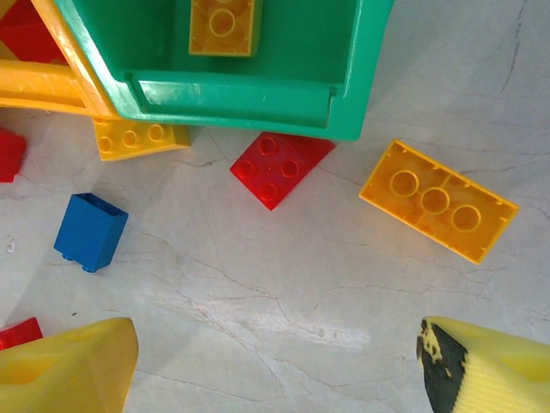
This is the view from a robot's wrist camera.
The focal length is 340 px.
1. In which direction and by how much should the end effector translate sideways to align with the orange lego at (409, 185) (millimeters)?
Right 64 mm
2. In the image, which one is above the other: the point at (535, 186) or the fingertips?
The point at (535, 186)
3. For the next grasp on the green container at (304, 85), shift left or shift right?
Right
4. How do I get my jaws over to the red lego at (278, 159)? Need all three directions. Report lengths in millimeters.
Right 2 mm, then up 19 mm, then forward 96 mm
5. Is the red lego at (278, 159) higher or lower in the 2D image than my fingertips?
Higher
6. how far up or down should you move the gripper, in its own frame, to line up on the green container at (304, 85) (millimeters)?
Up 56 mm
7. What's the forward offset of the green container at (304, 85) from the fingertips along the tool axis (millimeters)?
81 mm
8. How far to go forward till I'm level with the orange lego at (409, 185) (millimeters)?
81 mm
